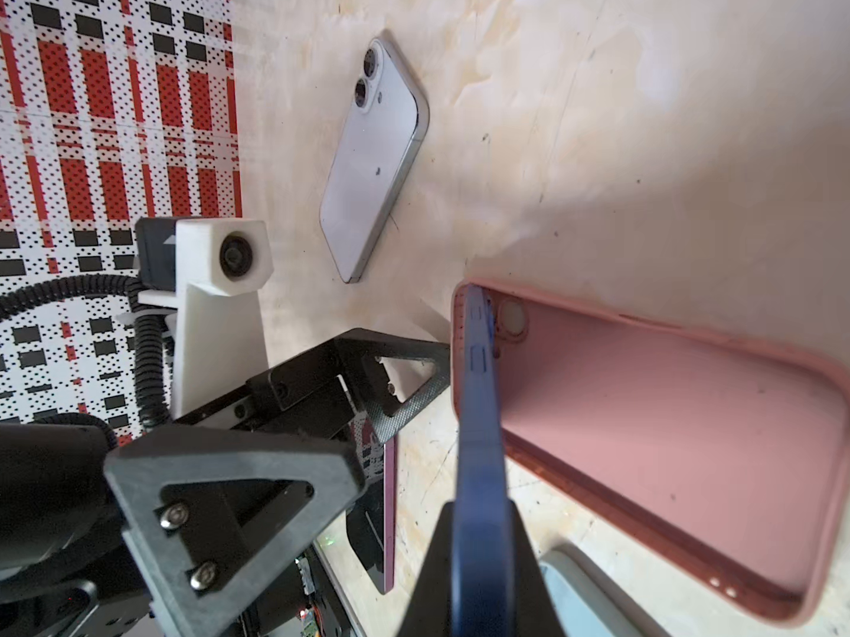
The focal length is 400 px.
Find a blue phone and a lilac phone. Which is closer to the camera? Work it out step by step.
Blue phone: at (480, 416), depth ≈ 8.0 cm
Lilac phone: at (376, 158), depth ≈ 24.3 cm
Comparison: 8.0 < 24.3
Closer: blue phone
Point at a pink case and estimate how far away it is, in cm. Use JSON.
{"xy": [664, 433], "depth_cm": 13.4}
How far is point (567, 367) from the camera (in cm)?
16.1
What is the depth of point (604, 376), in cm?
14.9
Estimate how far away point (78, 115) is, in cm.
46.4
